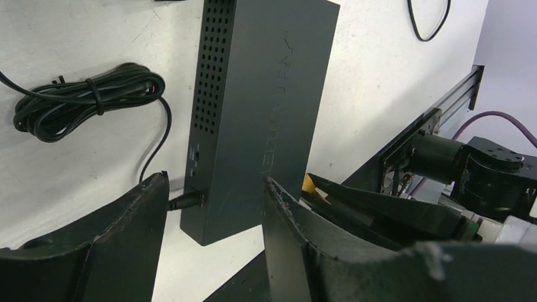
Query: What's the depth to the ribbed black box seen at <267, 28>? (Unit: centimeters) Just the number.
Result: 18.8
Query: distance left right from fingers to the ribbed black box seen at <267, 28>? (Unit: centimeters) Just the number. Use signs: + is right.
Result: 2.9
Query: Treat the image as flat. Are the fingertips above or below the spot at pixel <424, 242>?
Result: above
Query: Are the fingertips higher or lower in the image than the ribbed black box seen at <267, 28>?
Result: lower
